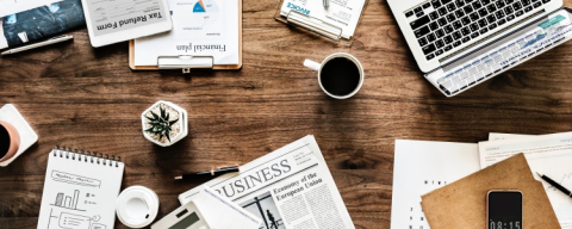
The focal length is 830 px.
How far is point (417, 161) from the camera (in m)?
1.658
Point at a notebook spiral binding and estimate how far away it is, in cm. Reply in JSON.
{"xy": [87, 156], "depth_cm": 166.2}
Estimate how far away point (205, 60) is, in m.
1.639
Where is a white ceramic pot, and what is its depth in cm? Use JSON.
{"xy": [179, 123], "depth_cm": 160.1}
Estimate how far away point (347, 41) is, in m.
1.652
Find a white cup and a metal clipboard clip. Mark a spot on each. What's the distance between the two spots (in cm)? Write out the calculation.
White cup: at (329, 59), depth ≈ 160.8 cm
Metal clipboard clip: at (185, 62), depth ≈ 164.1 cm
Difference across the image ≈ 28.2 cm
Depth difference = 164.1 − 160.8 = 3.3 cm
Distance = √(difference across the image² + depth difference²) = √(28.2² + 3.3²) = 28.4 cm
